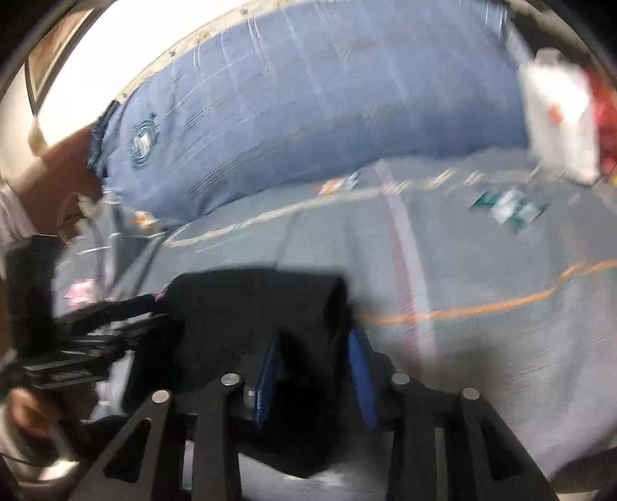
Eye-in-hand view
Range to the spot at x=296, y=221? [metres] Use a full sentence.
Measured from the camera, the spot at x=296, y=221 is 0.314 metres away.
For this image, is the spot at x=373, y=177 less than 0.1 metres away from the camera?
No
